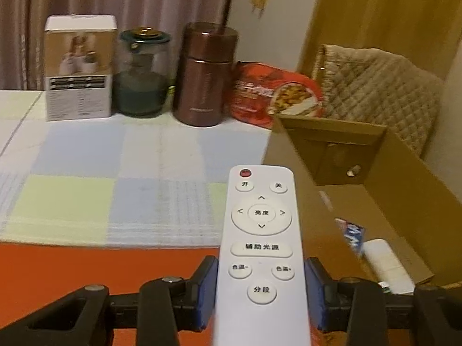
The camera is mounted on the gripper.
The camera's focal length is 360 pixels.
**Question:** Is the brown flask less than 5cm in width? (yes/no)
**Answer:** no

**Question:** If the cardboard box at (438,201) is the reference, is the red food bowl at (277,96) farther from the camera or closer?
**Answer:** farther

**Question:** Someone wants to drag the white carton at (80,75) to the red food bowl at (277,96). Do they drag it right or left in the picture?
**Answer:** right

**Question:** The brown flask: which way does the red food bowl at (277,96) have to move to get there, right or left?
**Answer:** left

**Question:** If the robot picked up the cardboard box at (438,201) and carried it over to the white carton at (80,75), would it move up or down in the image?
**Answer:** up

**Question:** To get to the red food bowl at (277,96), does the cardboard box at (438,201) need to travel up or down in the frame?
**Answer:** up

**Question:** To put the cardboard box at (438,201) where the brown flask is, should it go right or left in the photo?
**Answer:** left

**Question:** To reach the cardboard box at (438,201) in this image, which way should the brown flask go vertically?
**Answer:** down

